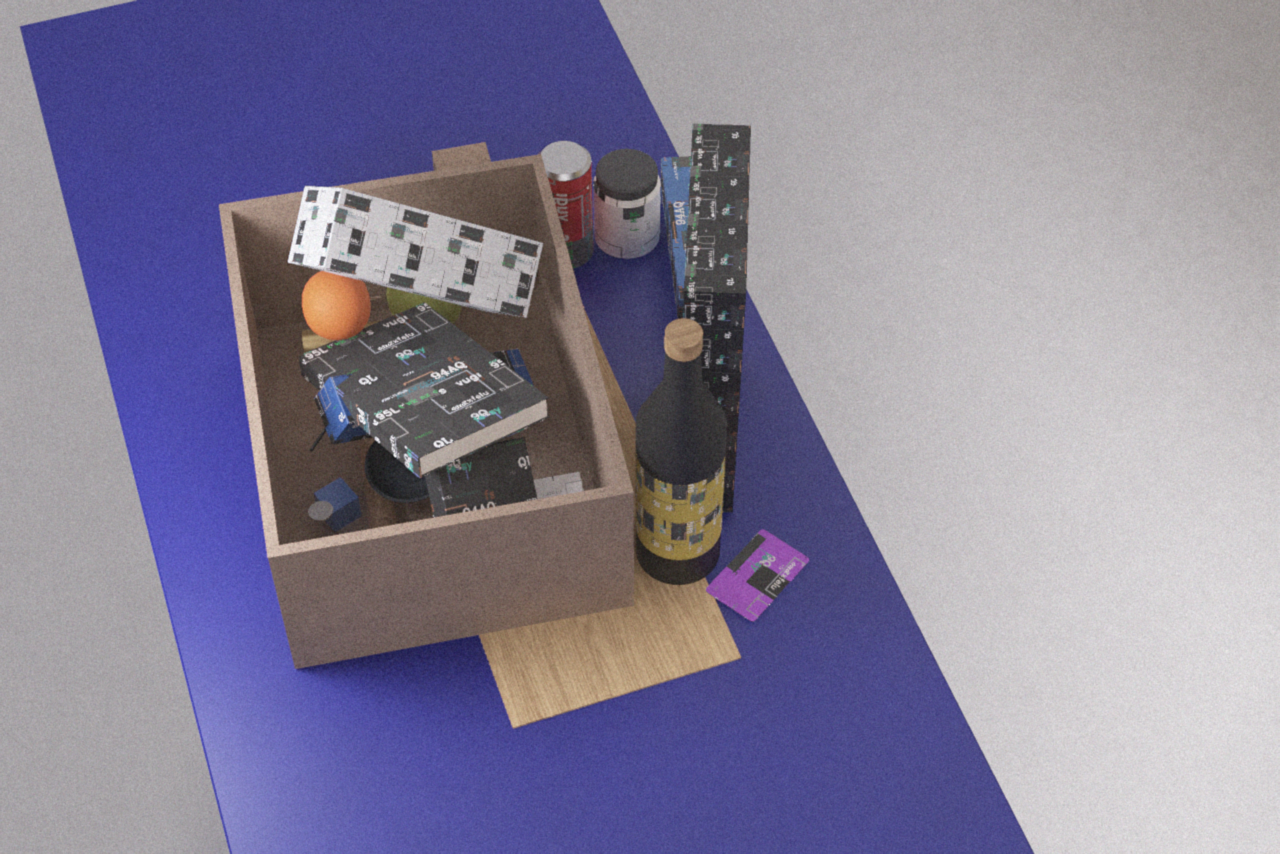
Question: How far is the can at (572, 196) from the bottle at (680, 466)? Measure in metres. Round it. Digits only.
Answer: 0.4

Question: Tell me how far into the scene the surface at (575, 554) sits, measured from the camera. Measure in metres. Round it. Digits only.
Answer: 1.8

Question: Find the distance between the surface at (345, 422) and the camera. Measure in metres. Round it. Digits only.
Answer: 1.8

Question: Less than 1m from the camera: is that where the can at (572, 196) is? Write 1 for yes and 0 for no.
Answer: 0

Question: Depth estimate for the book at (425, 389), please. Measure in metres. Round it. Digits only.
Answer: 1.8

